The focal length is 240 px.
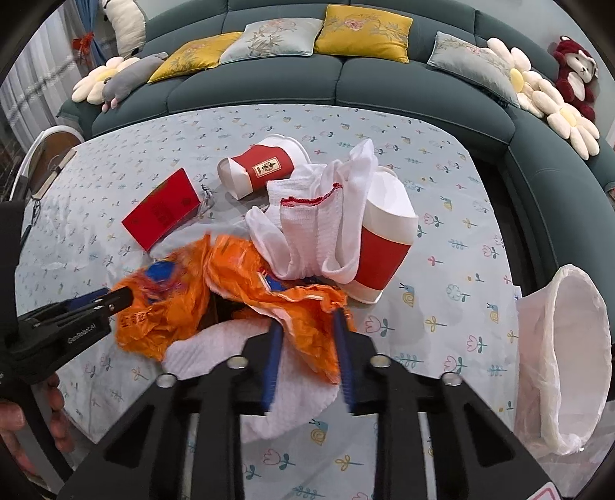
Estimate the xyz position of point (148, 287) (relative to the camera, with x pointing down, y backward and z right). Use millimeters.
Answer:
(23, -161, -131)

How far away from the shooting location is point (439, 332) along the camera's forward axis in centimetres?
17.5

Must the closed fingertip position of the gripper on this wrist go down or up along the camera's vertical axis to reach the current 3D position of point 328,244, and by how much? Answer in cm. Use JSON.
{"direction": "up", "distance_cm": 4.5}

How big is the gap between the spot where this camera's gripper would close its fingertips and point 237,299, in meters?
0.043

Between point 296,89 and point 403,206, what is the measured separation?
757 millimetres

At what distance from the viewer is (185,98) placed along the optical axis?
698 millimetres

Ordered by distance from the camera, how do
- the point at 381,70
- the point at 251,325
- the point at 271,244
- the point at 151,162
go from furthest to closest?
the point at 381,70, the point at 151,162, the point at 271,244, the point at 251,325

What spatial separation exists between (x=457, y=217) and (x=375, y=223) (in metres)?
0.169

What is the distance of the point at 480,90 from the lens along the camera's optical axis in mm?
595

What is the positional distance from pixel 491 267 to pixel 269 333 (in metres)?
0.237

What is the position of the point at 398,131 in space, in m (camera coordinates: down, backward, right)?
(-0.205, -0.325, 0.143)

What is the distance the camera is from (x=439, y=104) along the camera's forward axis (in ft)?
1.929

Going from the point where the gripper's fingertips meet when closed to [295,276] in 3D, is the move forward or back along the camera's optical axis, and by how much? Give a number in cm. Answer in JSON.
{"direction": "forward", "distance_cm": 3.6}

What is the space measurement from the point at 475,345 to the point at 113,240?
42.6 cm

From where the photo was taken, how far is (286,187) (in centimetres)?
22.4

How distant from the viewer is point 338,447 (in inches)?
5.30

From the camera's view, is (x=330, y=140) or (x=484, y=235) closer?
(x=484, y=235)

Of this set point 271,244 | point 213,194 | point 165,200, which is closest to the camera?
point 271,244

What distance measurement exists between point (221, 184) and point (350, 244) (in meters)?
0.208

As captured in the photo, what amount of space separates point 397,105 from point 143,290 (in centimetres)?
82.1

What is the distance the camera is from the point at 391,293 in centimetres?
19.5

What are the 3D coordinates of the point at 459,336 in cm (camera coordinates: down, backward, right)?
(6.8, -17.1, 13.1)

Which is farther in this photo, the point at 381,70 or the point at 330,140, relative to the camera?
the point at 381,70

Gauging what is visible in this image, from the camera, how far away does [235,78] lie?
662 millimetres

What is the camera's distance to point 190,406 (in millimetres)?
60

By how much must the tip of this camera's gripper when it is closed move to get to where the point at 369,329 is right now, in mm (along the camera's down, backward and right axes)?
(20, -52, 47)
